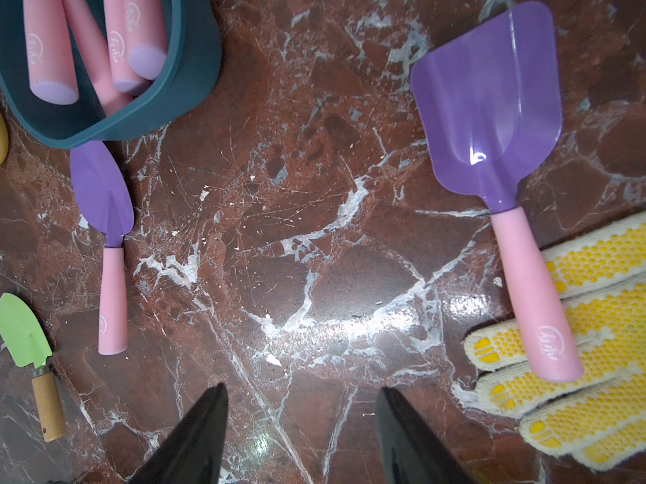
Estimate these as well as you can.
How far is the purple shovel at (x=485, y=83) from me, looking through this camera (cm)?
Approximately 15.9 centimetres
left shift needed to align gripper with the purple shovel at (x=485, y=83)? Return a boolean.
False
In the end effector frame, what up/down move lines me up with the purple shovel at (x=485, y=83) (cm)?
Up by 9.5 centimetres
